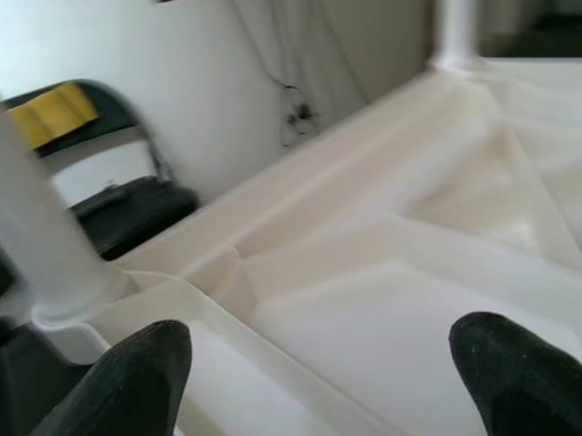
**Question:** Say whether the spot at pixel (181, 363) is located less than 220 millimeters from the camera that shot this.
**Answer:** yes

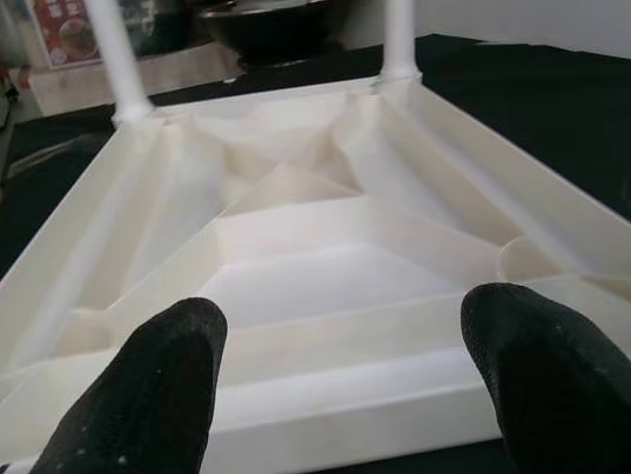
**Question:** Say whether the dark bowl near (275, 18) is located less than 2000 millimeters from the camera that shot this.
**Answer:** yes

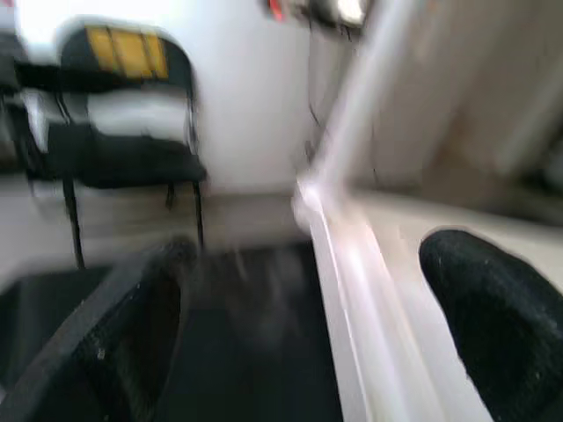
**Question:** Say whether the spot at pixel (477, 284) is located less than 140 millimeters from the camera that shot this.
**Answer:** yes

